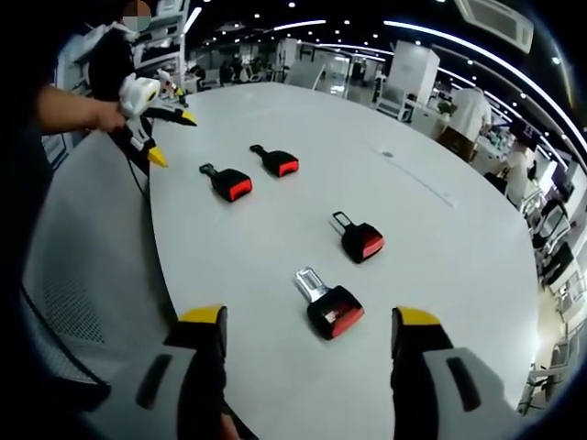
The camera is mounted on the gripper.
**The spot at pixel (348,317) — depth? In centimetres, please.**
17.5 cm.

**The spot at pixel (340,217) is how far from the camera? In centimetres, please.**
30.1 cm.

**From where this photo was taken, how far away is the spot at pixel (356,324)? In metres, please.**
0.192 m.

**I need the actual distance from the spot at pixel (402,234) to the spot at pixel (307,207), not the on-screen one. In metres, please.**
0.165 m.

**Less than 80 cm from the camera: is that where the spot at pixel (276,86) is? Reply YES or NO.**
NO.

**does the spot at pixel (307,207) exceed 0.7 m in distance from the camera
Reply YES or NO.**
NO.

